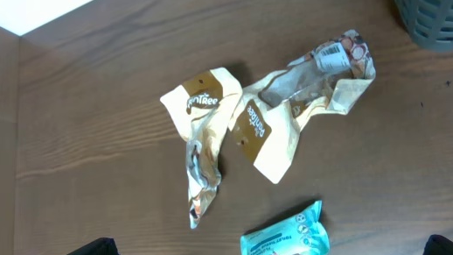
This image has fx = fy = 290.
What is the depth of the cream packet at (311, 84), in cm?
38.5
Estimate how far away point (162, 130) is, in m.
0.486
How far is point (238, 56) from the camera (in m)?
0.455
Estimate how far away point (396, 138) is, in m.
0.356
